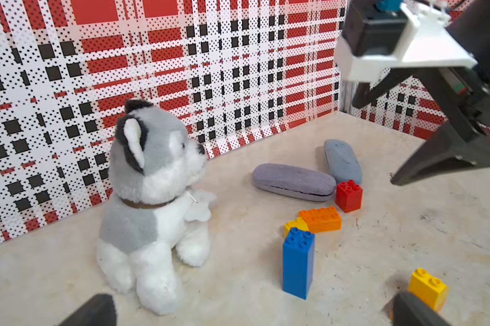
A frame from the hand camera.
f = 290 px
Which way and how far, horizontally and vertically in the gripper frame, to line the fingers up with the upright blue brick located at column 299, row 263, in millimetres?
You'd move 59 mm to the right and 190 mm down.
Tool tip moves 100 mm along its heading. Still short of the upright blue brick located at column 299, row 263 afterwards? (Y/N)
Y
